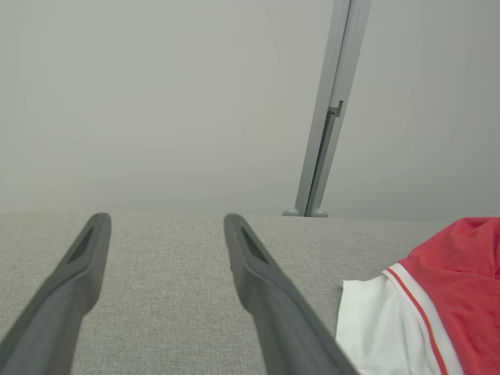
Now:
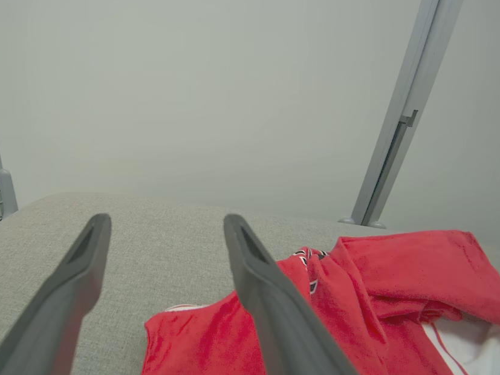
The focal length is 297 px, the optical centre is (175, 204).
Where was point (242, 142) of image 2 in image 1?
[184, 145]
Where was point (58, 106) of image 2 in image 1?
out of view
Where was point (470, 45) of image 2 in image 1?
[383, 36]
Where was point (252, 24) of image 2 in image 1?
[179, 27]
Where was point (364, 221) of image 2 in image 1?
[307, 210]
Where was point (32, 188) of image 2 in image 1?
out of view
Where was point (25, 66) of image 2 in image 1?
out of view
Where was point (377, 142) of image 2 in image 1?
[310, 134]
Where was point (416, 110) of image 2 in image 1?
[341, 101]
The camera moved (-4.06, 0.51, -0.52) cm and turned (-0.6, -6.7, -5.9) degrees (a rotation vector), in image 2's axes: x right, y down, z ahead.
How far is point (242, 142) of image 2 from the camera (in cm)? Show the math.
Same point in image 1: (184, 145)
Lens distortion: small
With the camera's turn undone = (184, 145) rotated by (0.6, 6.7, 5.9) degrees = (225, 144)
Parallax in x = 225 - 242 = -17 px
Pixels from centre = 225 - 175 = 50 px
Depth = (focal length × move right - pixels from centre × move ahead) / parallax = (297 × (-4.06) - 50 × (-0.52)) / (-17) = (-1205.82 - (-26)) / (-17) = -1179.82 / (-17) = 69.4 cm
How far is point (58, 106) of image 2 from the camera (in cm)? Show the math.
Same point in image 1: out of view, so can't triangulate
Depth ≈ 75.9 cm
